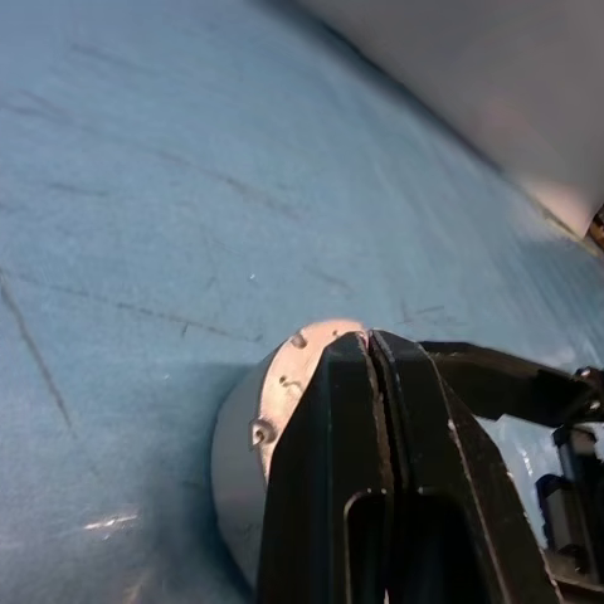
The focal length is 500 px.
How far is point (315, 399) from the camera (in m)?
0.07
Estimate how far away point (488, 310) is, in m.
0.40
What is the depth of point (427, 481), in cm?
6.1
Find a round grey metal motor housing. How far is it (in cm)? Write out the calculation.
Position in the image: (254, 414)
Endpoints: (221, 534), (311, 324)
Apparent span = √((311 - 221)² + (534 - 324)²) = 228 px
True span ≈ 6.7 cm
Depth = focal length × true span / apparent span = 500 × 6.7 / 228 = 14.7 cm
